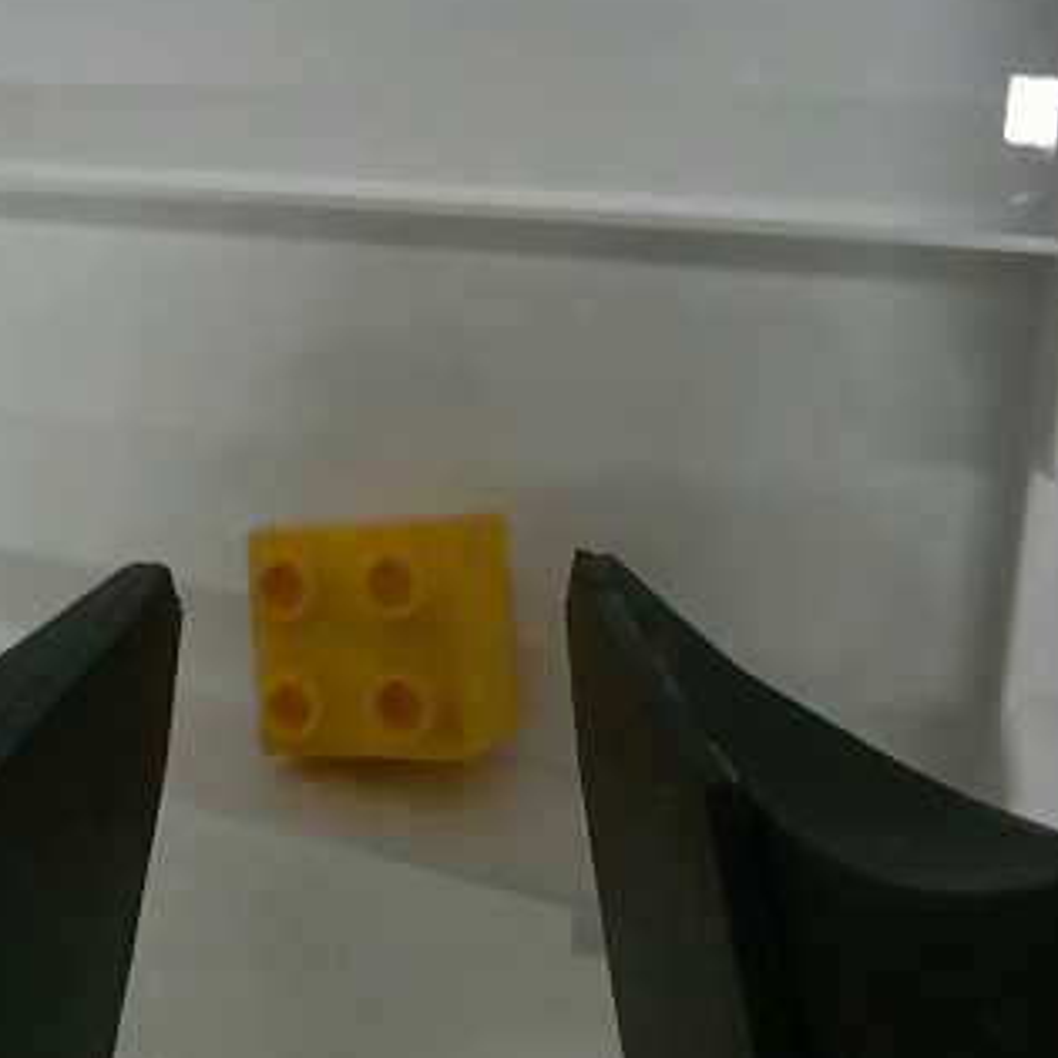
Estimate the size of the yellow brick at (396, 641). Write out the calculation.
Real span: about 3.5 cm
Edge pixels: (256, 650), (508, 634)
Span in pixels = sqrt((508 - 256)^2 + (650 - 634)^2) = 253 px
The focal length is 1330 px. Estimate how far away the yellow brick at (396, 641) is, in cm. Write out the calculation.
Depth = focal length * real span / span in pixels = 1330 * 3.5 / 253 = 18.4 cm
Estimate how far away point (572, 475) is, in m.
0.187
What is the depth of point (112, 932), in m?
0.116
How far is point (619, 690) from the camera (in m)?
0.108
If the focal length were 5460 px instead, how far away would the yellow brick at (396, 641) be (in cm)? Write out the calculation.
Depth = focal length * real span / span in pixels = 5460 * 3.5 / 253 = 75.5 cm
